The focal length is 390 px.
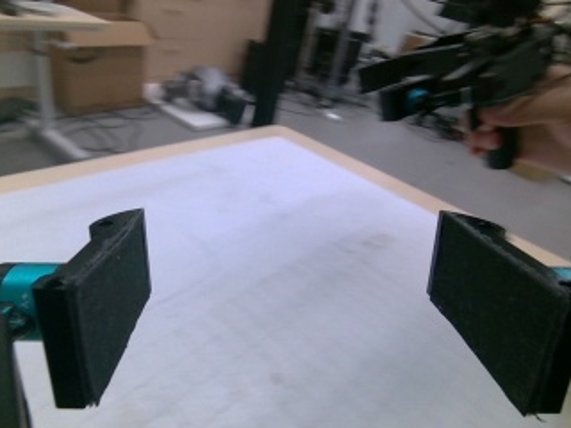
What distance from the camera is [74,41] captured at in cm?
194.3

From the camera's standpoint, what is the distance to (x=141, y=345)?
0.28 meters

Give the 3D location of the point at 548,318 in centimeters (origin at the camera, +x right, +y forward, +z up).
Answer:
(4.4, 6.9, -1.8)

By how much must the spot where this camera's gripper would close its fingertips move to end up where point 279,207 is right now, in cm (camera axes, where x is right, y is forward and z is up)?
(-0.9, 37.9, 1.5)

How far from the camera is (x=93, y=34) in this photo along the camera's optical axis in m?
2.00

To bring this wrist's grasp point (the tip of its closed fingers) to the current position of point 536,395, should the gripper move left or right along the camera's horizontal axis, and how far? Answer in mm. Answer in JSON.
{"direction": "right", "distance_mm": 45}

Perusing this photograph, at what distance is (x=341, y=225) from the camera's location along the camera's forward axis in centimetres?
48.8

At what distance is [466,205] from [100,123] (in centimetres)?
213.5

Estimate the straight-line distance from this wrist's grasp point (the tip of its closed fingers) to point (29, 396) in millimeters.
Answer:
224

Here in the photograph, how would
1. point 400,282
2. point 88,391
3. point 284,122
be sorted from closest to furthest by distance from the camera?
point 88,391 < point 400,282 < point 284,122

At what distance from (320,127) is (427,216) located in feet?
7.93

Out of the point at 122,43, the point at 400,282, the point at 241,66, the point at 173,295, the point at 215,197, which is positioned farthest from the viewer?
the point at 241,66

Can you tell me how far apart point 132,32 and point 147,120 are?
1.646 feet

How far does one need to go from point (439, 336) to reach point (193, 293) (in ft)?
0.73

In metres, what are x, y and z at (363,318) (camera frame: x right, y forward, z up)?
(0.069, 0.357, -0.094)

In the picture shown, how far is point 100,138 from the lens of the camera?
79.11 inches

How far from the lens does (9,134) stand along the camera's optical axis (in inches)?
73.03

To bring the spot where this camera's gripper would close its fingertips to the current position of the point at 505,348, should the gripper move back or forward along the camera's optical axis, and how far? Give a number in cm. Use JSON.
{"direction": "back", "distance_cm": 3.4}

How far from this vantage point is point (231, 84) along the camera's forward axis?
8.617 feet

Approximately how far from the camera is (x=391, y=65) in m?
0.35

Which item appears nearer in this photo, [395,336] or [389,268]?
[395,336]

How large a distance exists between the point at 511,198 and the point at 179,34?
2.50 metres

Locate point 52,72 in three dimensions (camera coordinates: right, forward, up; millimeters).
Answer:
(-1326, 2083, 809)

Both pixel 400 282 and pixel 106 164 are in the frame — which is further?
pixel 106 164

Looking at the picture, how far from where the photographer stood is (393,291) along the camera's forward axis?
1.310 feet

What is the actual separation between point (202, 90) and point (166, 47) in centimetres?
58.8

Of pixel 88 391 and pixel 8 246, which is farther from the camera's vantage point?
pixel 8 246
